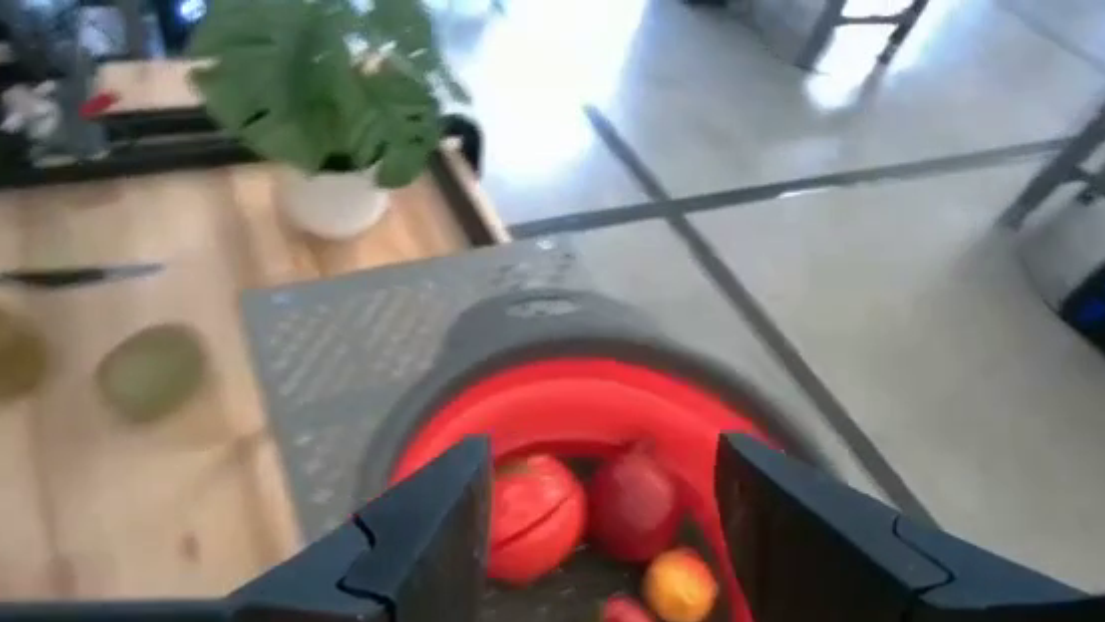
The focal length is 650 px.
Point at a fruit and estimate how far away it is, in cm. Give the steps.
Pixel: (542, 510)
Endpoints: (535, 575), (542, 455)
Size in pixels = sqrt((542 - 535)^2 + (575 - 455)^2) = 120 px
True size ≈ 5.0 cm
Distance from the camera = focal length * true size / size in pixels = 650 * 5.0 / 120 = 27.1 cm
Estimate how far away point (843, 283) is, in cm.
201.4
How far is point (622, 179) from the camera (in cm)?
213.0
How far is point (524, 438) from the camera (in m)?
0.303
